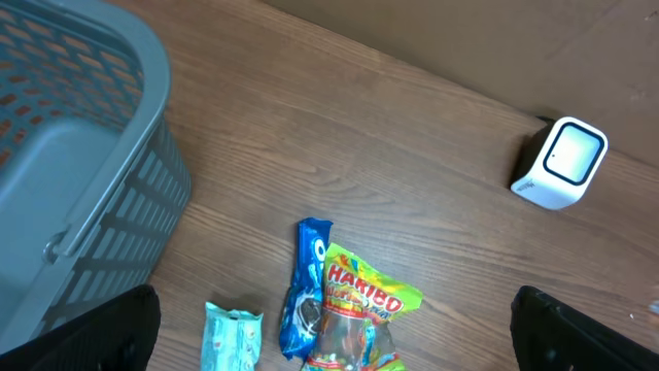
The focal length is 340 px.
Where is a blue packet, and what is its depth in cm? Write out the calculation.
Pixel: (301, 318)
Edges: (290, 286), (321, 292)
Size in the image = sqrt((321 - 290)^2 + (292 - 286)^2) = 32 px
Actual size: about 4.5 cm
Depth = focal length * actual size / size in the image = 340 * 4.5 / 32 = 47.8 cm
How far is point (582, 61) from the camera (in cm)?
48.4
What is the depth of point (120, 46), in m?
0.267
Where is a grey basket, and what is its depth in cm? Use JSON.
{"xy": [76, 77], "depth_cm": 36.0}
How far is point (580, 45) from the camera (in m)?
0.465
